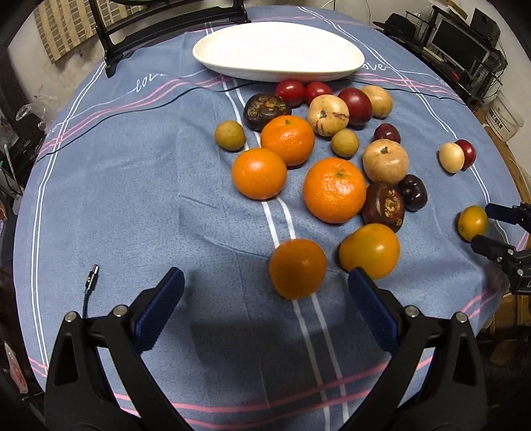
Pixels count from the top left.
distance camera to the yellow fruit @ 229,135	161 mm
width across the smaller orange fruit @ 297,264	34 mm
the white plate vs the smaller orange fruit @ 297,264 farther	the white plate
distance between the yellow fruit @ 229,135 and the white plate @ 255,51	210 mm
